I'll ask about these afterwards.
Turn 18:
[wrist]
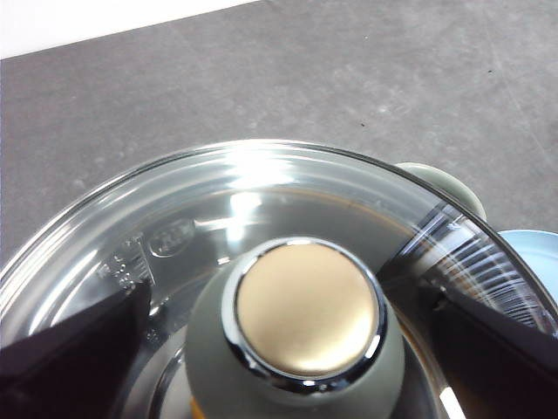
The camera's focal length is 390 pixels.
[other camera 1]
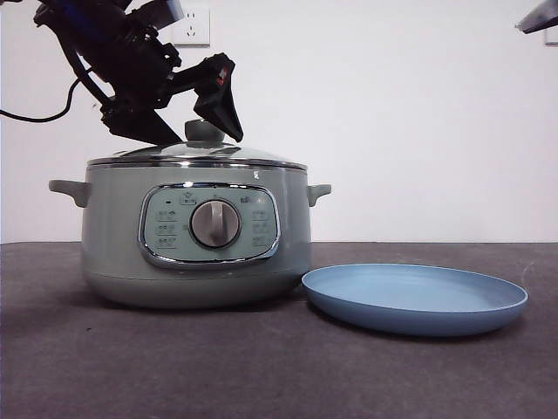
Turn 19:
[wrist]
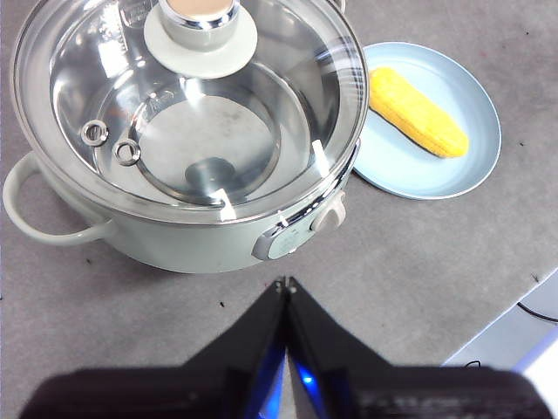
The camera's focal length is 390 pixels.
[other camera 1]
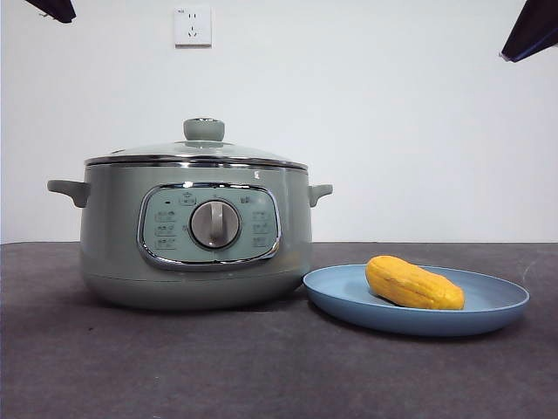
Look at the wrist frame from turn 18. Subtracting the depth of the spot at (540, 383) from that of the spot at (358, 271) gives 0.042 meters.
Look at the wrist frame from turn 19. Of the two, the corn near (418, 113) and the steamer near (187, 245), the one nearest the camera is the steamer.
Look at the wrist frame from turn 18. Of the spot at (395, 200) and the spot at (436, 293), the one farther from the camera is the spot at (395, 200).
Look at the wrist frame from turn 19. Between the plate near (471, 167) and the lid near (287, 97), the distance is 0.220 meters.
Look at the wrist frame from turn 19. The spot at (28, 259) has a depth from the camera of 0.351 meters.
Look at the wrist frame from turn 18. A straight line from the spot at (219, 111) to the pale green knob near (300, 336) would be 0.372 meters long.
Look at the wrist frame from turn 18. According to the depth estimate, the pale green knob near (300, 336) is 0.105 meters from the camera.
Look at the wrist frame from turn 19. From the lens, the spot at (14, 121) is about 0.400 meters away.
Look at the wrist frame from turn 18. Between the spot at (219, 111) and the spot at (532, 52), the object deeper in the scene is the spot at (532, 52).
